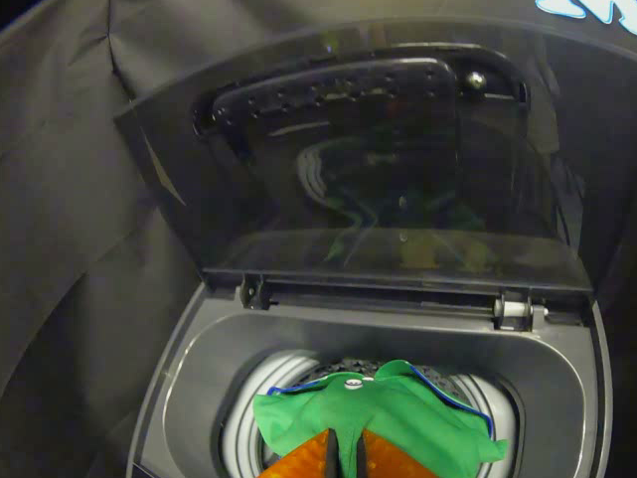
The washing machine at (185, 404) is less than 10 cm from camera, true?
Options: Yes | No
No
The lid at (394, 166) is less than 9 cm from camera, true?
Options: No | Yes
No
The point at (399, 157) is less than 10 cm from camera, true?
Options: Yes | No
No
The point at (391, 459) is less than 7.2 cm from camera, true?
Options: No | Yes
No
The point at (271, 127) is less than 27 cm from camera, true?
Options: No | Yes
Yes
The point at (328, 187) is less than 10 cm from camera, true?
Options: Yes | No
No
